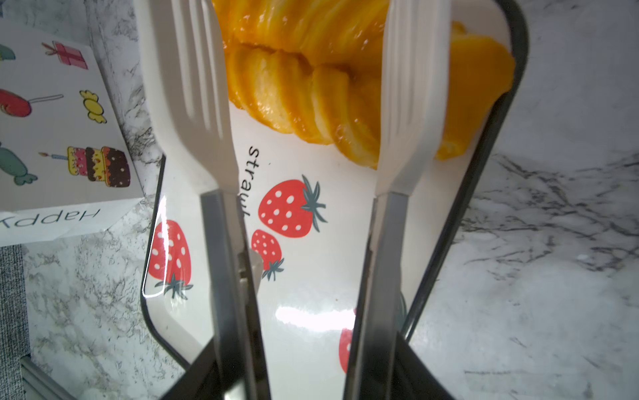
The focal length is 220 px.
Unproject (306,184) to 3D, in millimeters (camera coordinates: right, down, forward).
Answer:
(-3, -6, 182)

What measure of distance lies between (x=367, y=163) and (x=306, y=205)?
6.6 cm

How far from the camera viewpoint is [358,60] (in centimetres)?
12.9

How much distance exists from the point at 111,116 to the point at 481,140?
39.1cm

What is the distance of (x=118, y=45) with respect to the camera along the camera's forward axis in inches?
11.34

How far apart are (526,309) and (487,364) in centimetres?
4.1

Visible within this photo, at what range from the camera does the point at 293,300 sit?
0.193 meters

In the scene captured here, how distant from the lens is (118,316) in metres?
0.322

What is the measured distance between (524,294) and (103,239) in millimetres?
475

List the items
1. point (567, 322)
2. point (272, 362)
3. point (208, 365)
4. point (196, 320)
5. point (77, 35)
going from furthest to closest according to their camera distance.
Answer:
point (77, 35) → point (196, 320) → point (272, 362) → point (567, 322) → point (208, 365)

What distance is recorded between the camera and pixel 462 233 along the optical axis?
0.141 meters

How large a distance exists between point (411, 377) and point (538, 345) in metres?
0.127

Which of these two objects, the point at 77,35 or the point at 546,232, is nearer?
the point at 546,232

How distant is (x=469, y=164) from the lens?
0.125m

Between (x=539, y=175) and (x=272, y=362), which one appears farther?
(x=272, y=362)

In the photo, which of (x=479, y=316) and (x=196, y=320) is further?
(x=196, y=320)

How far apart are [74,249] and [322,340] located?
0.445 meters

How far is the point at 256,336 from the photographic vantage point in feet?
0.215

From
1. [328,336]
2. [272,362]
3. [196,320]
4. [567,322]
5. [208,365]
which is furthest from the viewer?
[196,320]

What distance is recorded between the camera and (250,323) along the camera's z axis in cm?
6.4

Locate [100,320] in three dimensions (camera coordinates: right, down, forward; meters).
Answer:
(-0.325, 0.186, 0.346)

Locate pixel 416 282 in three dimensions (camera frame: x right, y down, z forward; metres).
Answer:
(0.070, 0.056, 0.148)

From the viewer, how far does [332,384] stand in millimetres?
180
